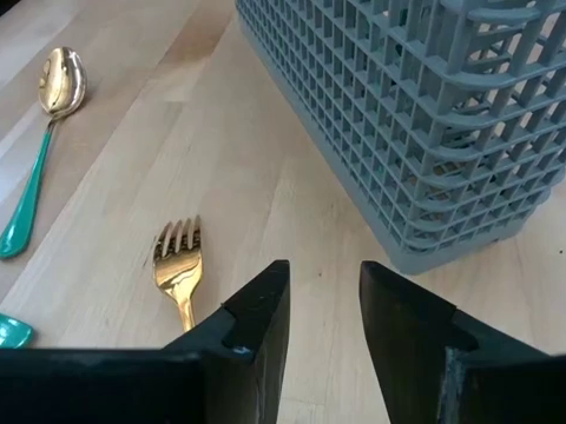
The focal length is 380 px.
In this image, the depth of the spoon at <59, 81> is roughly 319 mm.
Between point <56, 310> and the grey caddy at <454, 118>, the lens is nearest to the grey caddy at <454, 118>.
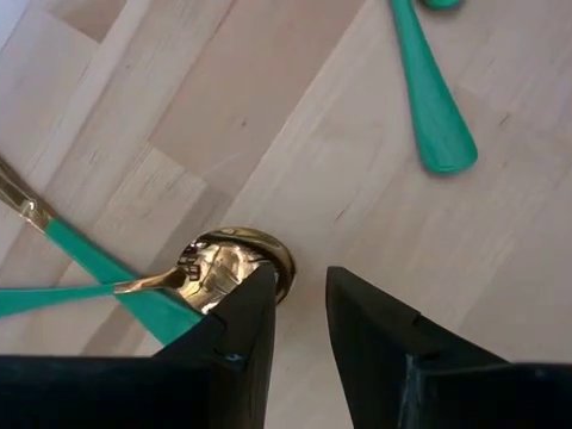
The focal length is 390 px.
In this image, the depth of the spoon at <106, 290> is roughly 158 mm.
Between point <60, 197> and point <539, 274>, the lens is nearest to point <539, 274>.
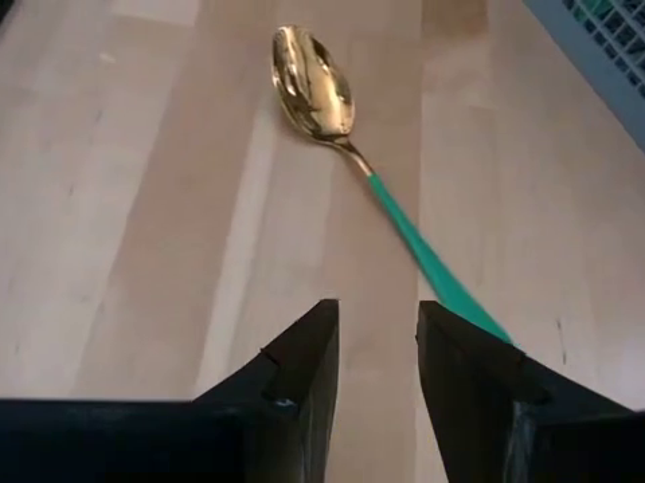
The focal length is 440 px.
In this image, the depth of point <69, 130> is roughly 220 mm.
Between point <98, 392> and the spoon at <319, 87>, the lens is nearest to point <98, 392>.
